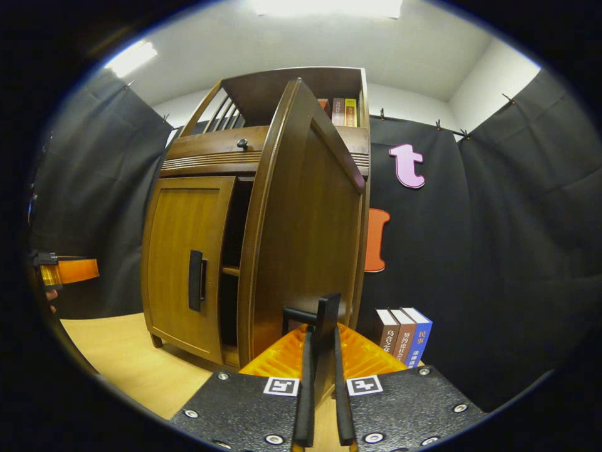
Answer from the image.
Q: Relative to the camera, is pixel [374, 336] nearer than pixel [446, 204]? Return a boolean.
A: true
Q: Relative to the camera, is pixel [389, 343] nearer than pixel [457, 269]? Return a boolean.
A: true
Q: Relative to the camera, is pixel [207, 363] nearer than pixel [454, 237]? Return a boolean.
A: true
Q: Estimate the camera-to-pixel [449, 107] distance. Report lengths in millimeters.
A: about 1424 millimeters
